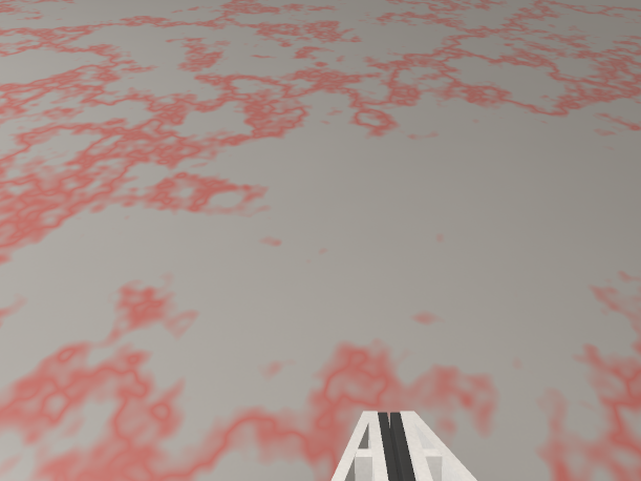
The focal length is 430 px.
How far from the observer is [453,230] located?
7.11 inches

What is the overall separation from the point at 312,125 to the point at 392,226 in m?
0.100

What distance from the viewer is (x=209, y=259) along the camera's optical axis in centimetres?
16.9

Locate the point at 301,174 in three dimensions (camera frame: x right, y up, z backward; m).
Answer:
(-0.009, 0.032, -0.214)

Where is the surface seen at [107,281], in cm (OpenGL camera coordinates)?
(-7.8, -1.5, -16.1)

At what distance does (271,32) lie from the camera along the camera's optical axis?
0.388 meters

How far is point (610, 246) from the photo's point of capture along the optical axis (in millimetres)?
172

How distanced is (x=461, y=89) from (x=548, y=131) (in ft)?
0.233

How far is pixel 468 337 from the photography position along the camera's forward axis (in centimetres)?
14.0

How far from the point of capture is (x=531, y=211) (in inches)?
7.48

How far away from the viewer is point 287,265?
166 millimetres

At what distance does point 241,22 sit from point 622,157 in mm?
339

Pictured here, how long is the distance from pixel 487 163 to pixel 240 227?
131 mm

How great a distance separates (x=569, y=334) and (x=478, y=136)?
13.8 centimetres

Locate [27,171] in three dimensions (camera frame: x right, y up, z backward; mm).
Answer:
(-142, 33, -217)

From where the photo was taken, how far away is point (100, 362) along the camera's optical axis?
0.136m

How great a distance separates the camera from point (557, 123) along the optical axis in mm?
255
